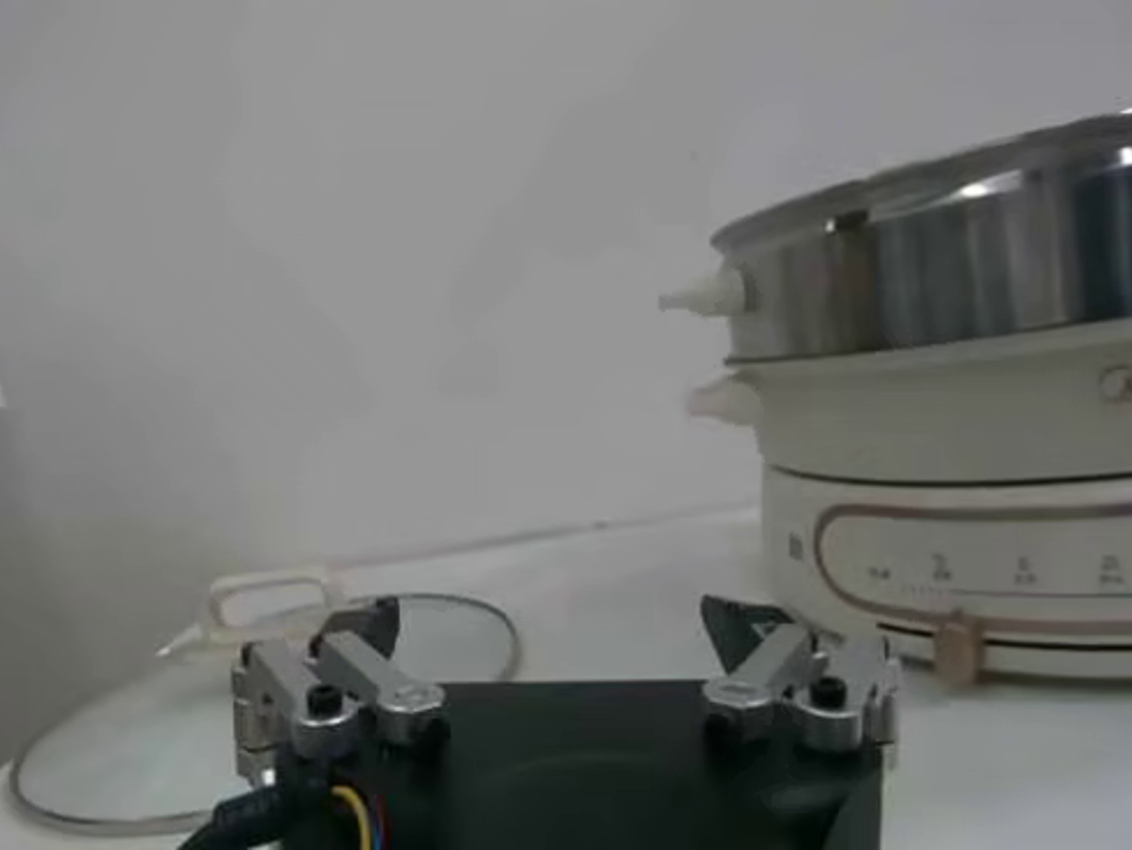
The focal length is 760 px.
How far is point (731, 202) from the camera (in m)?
0.689
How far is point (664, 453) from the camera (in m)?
0.721
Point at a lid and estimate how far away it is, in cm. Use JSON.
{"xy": [183, 719], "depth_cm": 44.0}
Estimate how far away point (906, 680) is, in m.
0.340
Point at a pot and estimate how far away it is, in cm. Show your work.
Position in the image: (1015, 509)
Edge pixels: (953, 153), (965, 684)
Size in pixels = sqrt((965 - 953)^2 + (684 - 153)^2) = 531 px
Physical size ≈ 21.1 cm
Distance = focal length * physical size / size in pixels = 760 * 21.1 / 531 = 30.2 cm
